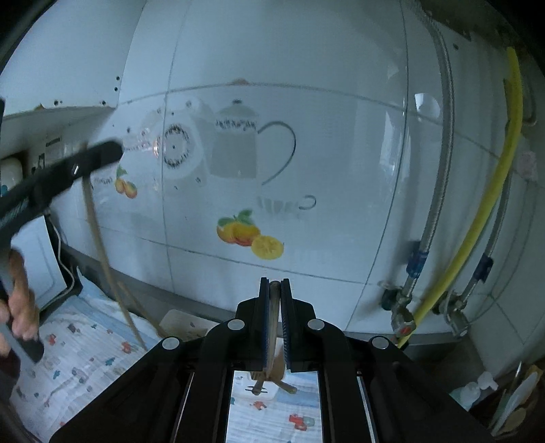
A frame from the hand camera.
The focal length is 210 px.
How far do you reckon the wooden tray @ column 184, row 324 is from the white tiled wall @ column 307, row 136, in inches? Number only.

12.8

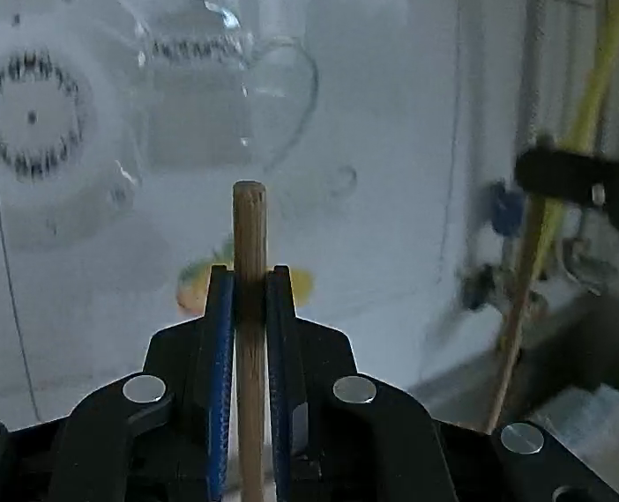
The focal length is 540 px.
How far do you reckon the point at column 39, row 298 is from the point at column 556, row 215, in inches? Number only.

17.7

